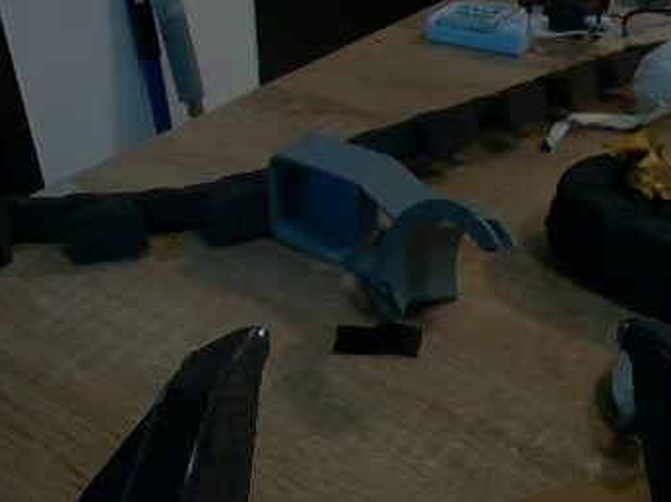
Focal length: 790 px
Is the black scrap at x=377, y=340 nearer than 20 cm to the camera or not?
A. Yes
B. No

B

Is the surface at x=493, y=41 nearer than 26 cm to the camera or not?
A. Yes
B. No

B

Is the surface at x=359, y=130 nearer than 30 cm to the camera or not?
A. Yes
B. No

B

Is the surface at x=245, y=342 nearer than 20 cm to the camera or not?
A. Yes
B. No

A

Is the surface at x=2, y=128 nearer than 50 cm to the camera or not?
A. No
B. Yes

A

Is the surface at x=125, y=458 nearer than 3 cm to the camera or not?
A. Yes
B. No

B

